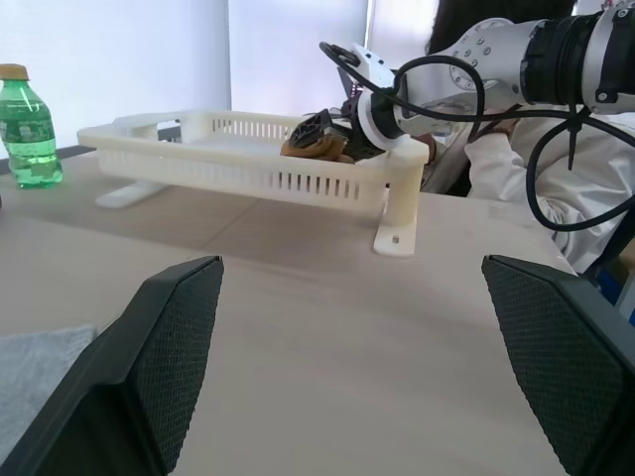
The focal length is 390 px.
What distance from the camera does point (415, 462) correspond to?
198 millimetres

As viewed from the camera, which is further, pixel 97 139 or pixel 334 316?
pixel 97 139

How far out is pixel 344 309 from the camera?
321mm

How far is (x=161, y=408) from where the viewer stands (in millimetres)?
65

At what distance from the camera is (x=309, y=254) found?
0.41 m

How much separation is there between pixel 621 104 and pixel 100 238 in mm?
473

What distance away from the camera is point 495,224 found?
1.658ft

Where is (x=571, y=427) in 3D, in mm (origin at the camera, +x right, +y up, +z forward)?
(45, -33, 68)

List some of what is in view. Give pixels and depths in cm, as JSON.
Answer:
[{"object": "basket", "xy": [248, 163], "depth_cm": 36.8}]

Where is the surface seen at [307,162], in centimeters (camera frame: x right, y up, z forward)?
(-0.9, 7.0, 35.0)

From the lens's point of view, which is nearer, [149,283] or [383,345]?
[149,283]

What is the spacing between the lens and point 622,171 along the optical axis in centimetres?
67.2

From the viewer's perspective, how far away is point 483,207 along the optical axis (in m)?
0.58

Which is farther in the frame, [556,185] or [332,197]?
[556,185]

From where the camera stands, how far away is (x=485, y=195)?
75.8 centimetres

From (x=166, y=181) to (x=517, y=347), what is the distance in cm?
39.6

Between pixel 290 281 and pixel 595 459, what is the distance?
12.05 inches

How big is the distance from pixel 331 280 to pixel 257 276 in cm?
6.9
